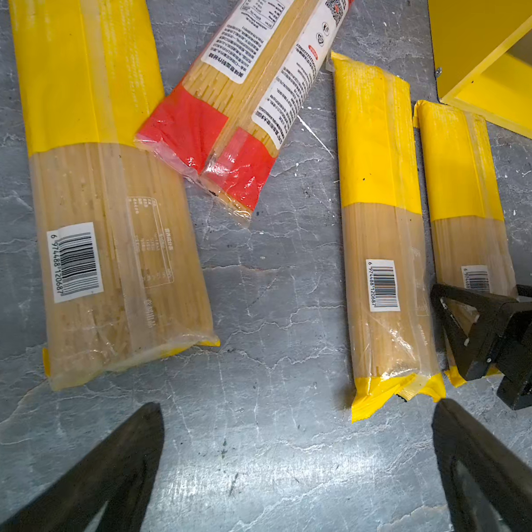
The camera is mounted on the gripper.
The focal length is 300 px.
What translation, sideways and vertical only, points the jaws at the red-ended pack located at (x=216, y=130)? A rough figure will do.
0.06 m left, 0.06 m up

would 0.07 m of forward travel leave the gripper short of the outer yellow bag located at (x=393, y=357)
Yes

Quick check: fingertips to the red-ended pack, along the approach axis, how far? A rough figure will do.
0.17 m

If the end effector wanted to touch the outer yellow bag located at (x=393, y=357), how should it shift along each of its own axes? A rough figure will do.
0.07 m right, 0.08 m down, 0.10 m forward

